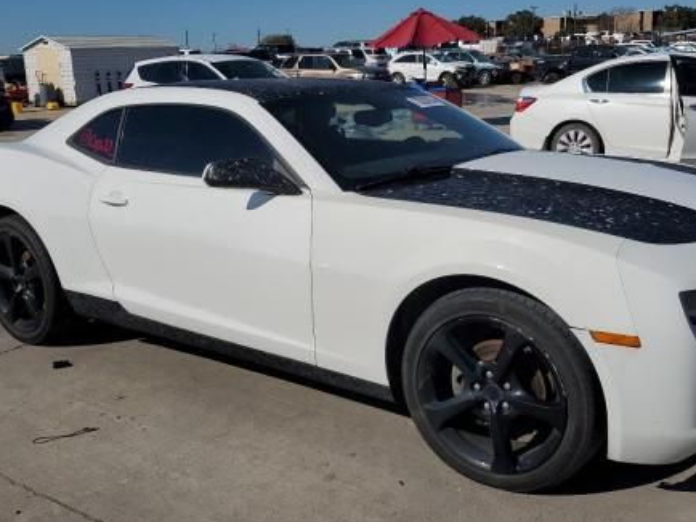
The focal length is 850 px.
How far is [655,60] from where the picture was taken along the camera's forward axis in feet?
31.0

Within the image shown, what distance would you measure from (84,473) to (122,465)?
144 millimetres

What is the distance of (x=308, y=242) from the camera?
336cm

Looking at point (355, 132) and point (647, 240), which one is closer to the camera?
point (647, 240)

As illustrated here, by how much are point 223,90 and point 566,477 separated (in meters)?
2.32

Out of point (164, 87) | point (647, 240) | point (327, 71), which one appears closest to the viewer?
point (647, 240)

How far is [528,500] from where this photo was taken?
2977 millimetres

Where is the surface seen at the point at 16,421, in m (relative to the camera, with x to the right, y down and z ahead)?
(-1.47, 0.72, 3.90)

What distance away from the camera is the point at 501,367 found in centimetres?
290

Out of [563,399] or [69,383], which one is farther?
[69,383]

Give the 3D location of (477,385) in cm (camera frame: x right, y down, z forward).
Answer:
(46, 44, 300)

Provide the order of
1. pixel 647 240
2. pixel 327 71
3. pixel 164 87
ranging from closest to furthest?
pixel 647 240, pixel 164 87, pixel 327 71

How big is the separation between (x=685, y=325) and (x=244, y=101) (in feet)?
7.07

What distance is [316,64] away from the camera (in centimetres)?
2964

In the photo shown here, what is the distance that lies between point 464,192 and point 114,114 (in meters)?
2.02

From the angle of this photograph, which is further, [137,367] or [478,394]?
[137,367]

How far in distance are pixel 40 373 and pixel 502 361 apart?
263cm

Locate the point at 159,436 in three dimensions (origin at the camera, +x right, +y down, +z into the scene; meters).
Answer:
(-0.80, 0.75, 3.67)

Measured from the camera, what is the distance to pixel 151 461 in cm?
345

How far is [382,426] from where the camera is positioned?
3641 mm

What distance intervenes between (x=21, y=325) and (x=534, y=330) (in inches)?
126

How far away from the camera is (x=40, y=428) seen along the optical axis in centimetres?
382

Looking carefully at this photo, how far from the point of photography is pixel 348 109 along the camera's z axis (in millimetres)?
3954
